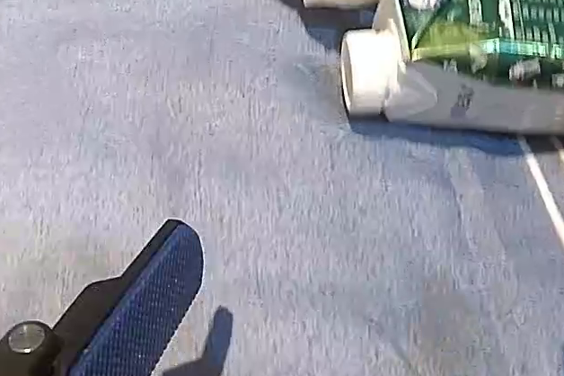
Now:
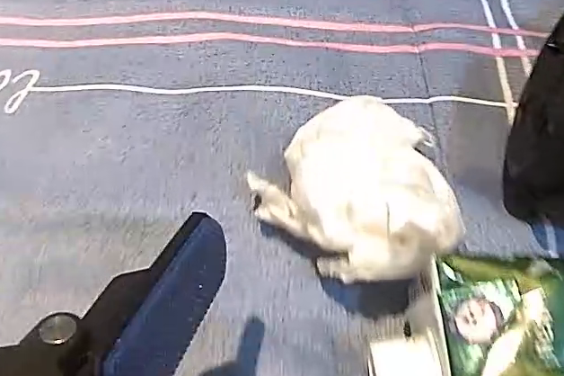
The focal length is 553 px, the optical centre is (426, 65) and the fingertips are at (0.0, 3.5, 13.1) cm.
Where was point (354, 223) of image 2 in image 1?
out of view
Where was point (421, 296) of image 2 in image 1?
[383, 1]
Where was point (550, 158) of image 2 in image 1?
out of view
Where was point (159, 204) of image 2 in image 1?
out of view
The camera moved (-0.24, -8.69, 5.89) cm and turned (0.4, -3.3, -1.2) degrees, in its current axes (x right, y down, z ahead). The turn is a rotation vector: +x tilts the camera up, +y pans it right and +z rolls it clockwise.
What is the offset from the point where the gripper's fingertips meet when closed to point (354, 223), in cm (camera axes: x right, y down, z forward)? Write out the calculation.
Match in image 1: out of view, so can't triangulate
Depth by eye ~ 14.5 cm
Right of the camera ~ -2.0 cm
Down from the camera ~ 4.3 cm
Offset = (right, down, depth) - fingertips = (-2.0, 4.3, 14.5) - (0.0, 3.5, 13.1) = (-2.0, 0.8, 1.4) cm
Between the fingers? maybe
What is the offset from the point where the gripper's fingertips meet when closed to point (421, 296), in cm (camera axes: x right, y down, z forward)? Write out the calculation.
Match in image 1: (383, 1)
Lens distortion: large, but it mostly cancels out here
With the camera's turn undone = (383, 1) rotated by (-0.4, 3.3, 1.2) degrees = (416, 5)
Parallax in y = 5 - 296 = -291 px
Pixels from centre = 5 - 65 = -60 px
Depth = (focal length * move down - pixels from centre * move ahead) / parallax = (553 * (-8.69) - (-60) * 5.89) / (-291) = (-4805.57 - (-353.4)) / (-291) = -4452.17 / (-291) = 15.3 cm
Right of the camera ~ -0.1 cm
Down from the camera ~ 6.8 cm
Offset = (right, down, depth) - fingertips = (-0.1, 6.8, 15.3) - (0.0, 3.5, 13.1) = (-0.1, 3.3, 2.2) cm
Between the fingers? no
